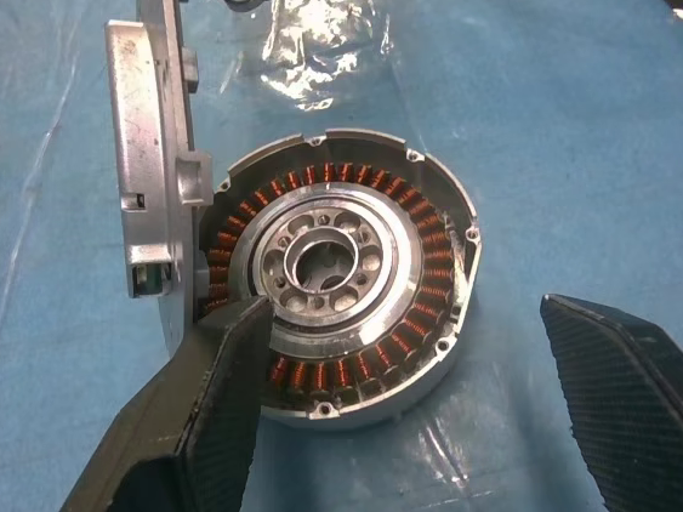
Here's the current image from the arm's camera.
Query: Is the surface at x=318, y=46 located more distant from the camera compared to the lid near x=151, y=174?
Result: Yes
Query: Work out how far the surface at x=275, y=197 is from the camera's viewpoint.
Result: 0.154 m
Query: Estimate the camera's range to the surface at x=40, y=296.
Result: 0.189 m
Query: Which one's further back, the surface at x=302, y=481 or the surface at x=427, y=20?
Result: The surface at x=427, y=20
Query: Find the distance between the surface at x=342, y=411 and the camera.
Result: 0.120 m
Query: What depth would a depth sensor at the camera report for the surface at x=319, y=464?
Result: 0.139 m
Query: how far is it the lid near x=151, y=174 to the surface at x=319, y=464
Result: 0.094 m
